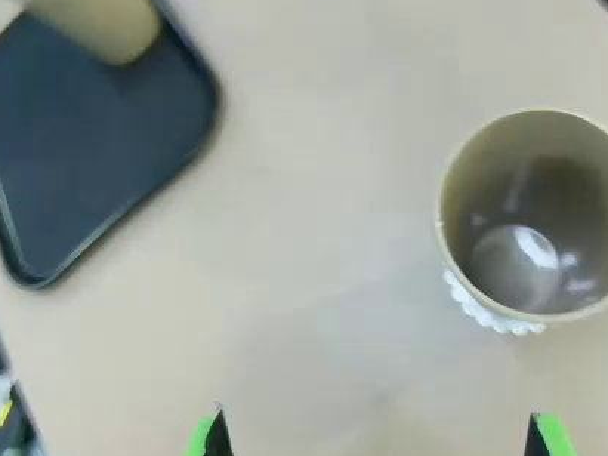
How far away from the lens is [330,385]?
354mm

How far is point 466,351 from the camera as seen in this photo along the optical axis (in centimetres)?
33.2

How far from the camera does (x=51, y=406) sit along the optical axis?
42.1 cm

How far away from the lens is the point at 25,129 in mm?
505

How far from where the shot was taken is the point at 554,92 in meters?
0.352

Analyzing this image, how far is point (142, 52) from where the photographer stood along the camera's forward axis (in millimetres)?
473

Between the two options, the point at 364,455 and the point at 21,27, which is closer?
the point at 364,455

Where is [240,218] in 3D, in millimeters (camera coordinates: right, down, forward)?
(-48, -8, 402)

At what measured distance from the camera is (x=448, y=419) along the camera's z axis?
1.068ft

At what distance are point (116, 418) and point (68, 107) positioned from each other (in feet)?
0.975

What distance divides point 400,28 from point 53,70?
35.9 cm

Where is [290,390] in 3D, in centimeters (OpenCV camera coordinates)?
(-1.1, 11.2, 36.1)

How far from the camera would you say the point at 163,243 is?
418mm

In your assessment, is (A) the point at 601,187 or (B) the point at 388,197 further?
(B) the point at 388,197

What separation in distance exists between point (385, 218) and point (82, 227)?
0.265 m

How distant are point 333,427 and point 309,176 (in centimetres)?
18.0

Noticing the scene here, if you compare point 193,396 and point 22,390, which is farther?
point 22,390

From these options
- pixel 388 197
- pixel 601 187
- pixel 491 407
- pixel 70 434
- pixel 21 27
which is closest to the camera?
pixel 601 187

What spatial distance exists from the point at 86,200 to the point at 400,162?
274mm

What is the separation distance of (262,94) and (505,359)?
0.892 feet

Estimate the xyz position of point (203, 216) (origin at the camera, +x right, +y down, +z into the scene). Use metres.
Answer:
(-0.078, -0.009, 0.412)

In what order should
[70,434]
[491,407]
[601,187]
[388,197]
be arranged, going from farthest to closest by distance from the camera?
[70,434]
[388,197]
[491,407]
[601,187]

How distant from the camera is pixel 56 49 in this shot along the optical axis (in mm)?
520
